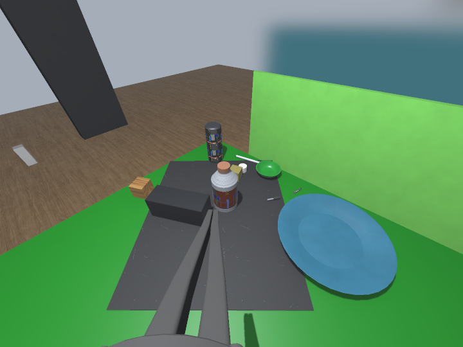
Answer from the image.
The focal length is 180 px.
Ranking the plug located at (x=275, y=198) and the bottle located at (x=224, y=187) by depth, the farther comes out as the plug.
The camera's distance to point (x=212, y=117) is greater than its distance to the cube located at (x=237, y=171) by 224 centimetres.
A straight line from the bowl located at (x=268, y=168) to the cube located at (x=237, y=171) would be 12 centimetres long.
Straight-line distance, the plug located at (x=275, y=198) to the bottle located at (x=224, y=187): 17 centimetres.
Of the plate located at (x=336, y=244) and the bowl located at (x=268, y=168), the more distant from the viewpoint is the bowl.
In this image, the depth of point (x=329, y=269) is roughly 37 centimetres.
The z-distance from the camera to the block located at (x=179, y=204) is 43 centimetres.
